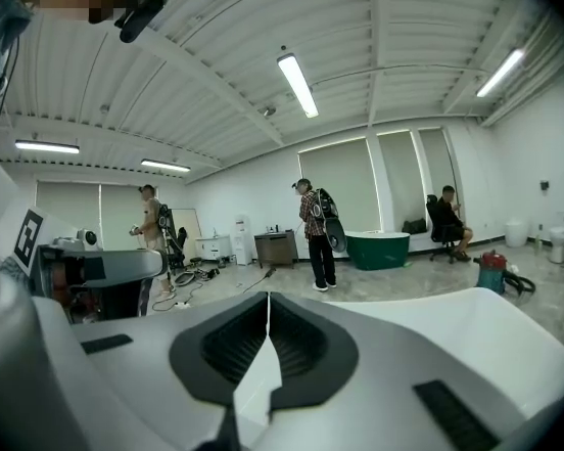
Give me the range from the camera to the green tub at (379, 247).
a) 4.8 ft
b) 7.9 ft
b
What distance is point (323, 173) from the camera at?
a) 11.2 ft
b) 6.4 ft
a
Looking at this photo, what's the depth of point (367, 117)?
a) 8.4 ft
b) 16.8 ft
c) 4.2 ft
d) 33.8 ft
a
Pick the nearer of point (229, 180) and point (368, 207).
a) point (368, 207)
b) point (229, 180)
a
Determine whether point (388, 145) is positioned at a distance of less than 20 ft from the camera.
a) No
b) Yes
b
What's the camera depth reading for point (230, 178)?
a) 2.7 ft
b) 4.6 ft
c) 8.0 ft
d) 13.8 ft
d
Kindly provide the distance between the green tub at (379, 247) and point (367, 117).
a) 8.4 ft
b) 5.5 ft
a
